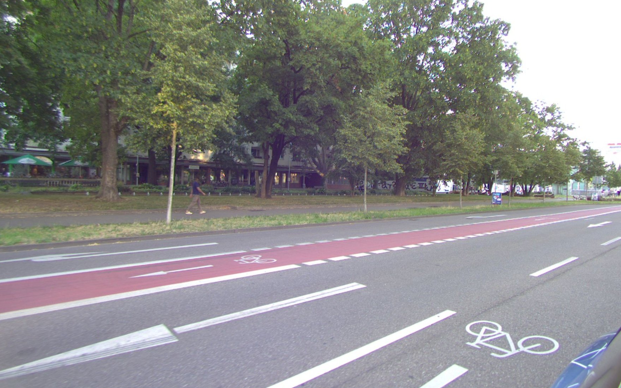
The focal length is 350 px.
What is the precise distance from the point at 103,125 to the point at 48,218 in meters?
6.43

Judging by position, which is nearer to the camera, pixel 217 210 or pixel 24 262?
pixel 24 262

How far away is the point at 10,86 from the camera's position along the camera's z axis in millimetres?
15197

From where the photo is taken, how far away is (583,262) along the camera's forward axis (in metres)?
7.56

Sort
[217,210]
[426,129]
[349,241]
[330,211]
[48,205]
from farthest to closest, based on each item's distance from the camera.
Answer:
[426,129]
[330,211]
[217,210]
[48,205]
[349,241]

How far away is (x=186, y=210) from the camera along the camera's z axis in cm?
1552

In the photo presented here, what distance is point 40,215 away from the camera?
41.6 ft

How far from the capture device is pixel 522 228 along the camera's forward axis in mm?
13834

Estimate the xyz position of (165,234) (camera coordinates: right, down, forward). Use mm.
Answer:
(-4197, 1139, 10096)

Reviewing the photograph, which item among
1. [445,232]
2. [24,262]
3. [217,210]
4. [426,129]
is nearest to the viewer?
[24,262]

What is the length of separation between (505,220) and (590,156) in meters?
44.1

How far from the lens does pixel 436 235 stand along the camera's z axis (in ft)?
36.9

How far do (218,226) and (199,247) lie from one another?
351cm

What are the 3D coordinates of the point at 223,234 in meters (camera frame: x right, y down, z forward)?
(-2.74, 1.21, 10.96)

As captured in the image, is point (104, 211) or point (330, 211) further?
point (330, 211)

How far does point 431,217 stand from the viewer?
18.9m

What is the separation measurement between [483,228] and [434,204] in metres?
15.3

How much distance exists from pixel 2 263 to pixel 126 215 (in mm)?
7696

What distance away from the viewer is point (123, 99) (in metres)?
10.3

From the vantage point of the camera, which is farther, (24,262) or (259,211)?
(259,211)

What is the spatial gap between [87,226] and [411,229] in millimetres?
10869

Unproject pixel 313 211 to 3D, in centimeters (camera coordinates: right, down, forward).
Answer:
(15, 89, 1865)

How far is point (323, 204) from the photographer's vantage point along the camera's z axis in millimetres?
22108
